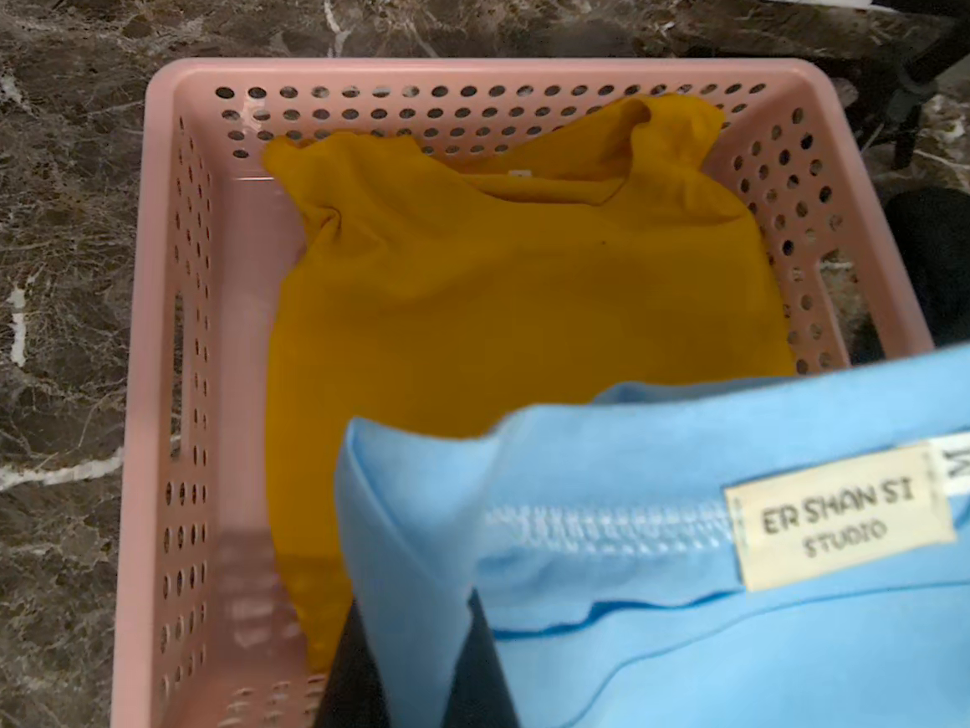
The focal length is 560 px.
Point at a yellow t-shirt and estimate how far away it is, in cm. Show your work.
Location: (545, 274)
Edges: (267, 411), (786, 321)
Size in pixels = √((786 − 267)² + (411 − 321)²) = 527 px
Real size ≈ 27.8 cm
Distance = focal length × real size / size in pixels = 560 × 27.8 / 527 = 29.5 cm
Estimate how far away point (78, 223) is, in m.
0.303
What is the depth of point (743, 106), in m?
0.322
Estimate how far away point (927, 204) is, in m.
0.365
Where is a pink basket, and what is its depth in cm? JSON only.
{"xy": [216, 689], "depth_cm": 23.2}
